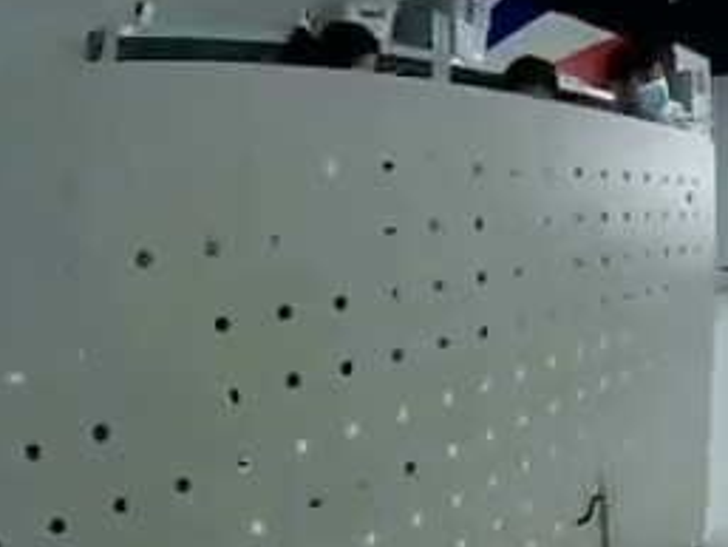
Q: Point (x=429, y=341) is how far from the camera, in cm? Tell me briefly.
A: The camera sees point (x=429, y=341) at a depth of 26.3 cm.
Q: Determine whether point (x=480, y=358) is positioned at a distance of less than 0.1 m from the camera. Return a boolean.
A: false
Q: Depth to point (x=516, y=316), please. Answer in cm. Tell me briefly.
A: The z-distance from the camera to point (x=516, y=316) is 29.5 cm.
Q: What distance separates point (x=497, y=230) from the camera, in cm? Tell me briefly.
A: Looking through the camera, point (x=497, y=230) is about 28.3 cm away.
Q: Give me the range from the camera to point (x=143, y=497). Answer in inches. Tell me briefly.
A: Point (x=143, y=497) lies at roughly 7.6 in from the camera.
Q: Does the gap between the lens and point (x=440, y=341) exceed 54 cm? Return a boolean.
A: false
